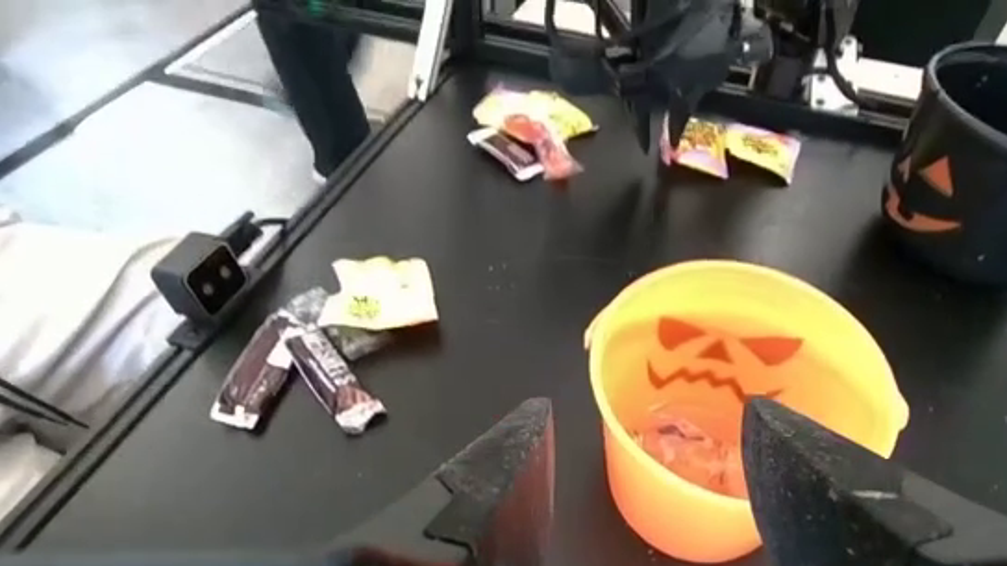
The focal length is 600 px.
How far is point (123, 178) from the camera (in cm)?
176.3
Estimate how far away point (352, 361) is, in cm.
41.4
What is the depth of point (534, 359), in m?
0.425
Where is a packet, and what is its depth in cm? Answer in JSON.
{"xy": [759, 147], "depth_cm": 59.3}
